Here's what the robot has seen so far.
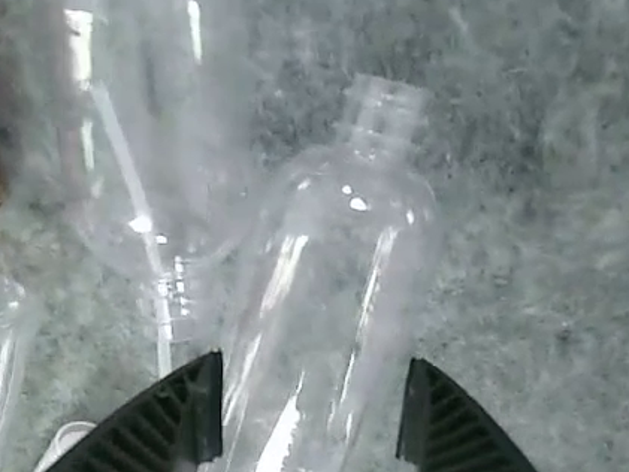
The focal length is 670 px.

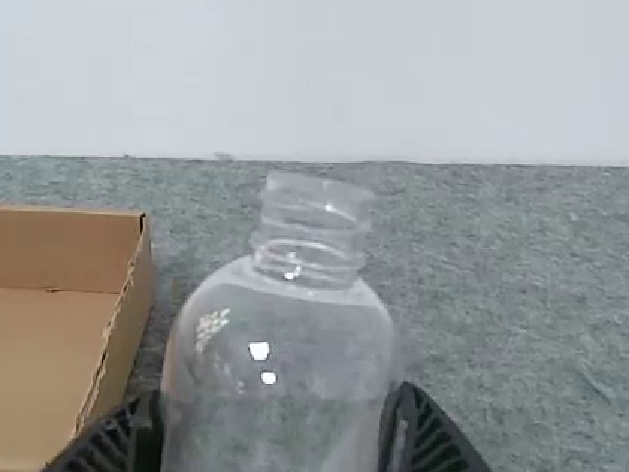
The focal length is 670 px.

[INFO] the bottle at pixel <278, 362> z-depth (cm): 12
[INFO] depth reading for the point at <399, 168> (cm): 50
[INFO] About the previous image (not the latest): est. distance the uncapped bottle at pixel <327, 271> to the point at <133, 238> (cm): 5
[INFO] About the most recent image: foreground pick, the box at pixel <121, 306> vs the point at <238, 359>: point at <238, 359>
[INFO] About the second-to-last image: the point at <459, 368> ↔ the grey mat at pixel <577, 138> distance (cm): 6
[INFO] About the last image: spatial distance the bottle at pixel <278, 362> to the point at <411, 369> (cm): 22
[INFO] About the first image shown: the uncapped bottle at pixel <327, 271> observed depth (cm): 17
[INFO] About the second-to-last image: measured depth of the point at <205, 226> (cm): 17
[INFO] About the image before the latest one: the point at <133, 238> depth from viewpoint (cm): 18
